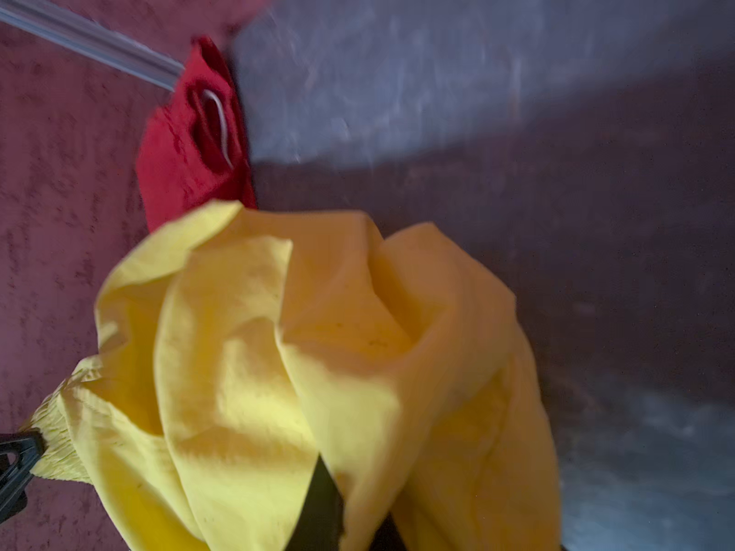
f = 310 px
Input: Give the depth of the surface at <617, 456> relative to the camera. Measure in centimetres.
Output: About 11.6 centimeters.
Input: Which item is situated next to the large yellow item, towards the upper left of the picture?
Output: A red piece of fabric
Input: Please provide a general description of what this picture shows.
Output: A crumpled yellow piece of fabric is seen close to the camera, with a smaller red piece of fabric behind it, against a dark grey surface and a patterned maroon area.
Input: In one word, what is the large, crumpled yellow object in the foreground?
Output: Fabric
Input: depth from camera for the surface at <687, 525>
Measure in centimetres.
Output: Maybe 10.5 centimeters.
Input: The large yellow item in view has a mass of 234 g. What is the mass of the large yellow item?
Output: 234 g
